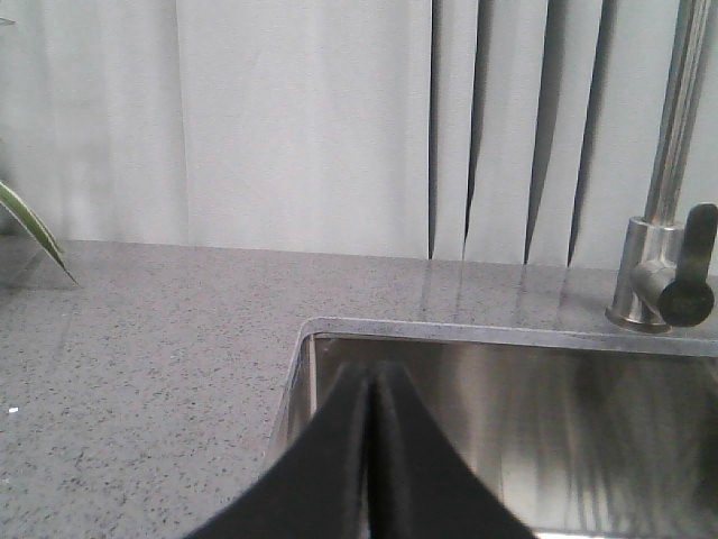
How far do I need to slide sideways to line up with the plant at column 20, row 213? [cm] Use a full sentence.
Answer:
With respect to the gripper tips, the lateral displacement of the plant at column 20, row 213 is 25.7 cm left.
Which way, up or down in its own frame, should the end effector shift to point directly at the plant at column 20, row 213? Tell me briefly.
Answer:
Go down.
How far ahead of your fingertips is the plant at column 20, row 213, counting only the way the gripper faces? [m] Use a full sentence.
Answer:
The forward distance from the fingertips along the tool axis to the plant at column 20, row 213 is 0.334 m.
